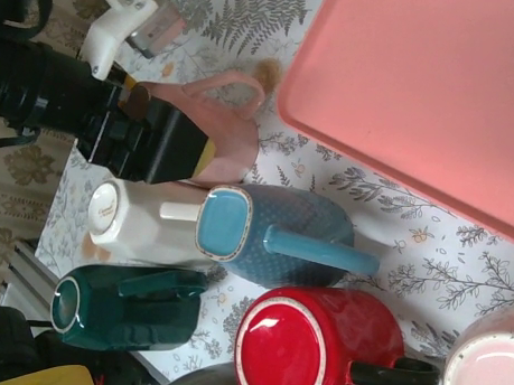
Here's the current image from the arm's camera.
If a level laser beam moves upward across the image from its bottom, which of the red mug at (319, 357) or the pink mug at (230, 127) does it cross first?
the red mug
If a card slides sideways across the lens and the pink mug at (230, 127) is still visible after the red mug at (319, 357) is hidden, which side did the card come from, left or right?
right
If the photo were flipped vertically, which side would the tray at (491, 77) be on, right or left?
right
If the red mug at (319, 357) were moved halfway toward the pink mug at (230, 127), would it then be right of the pink mug at (230, 127) in the camera's view?
yes
If the pink mug at (230, 127) were perfectly sharp in this shot, would any blur on the red mug at (319, 357) come from it being behind the focus or in front of the focus?
in front of the focus
